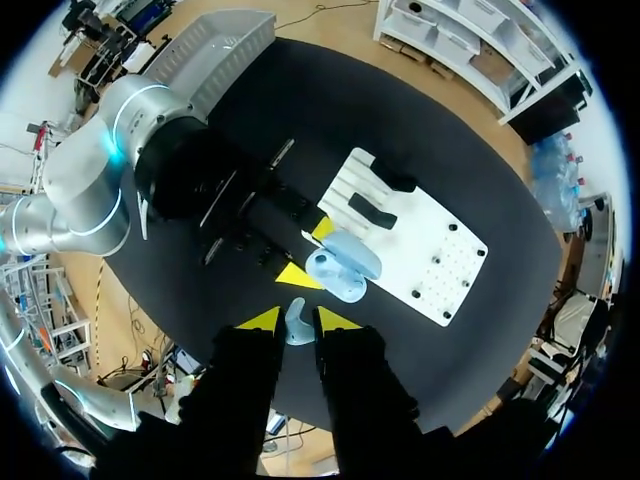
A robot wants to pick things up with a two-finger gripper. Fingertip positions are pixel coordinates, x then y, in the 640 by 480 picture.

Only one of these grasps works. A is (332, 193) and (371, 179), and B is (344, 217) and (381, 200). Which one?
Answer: B

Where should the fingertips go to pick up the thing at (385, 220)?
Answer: [[348, 187], [386, 239]]

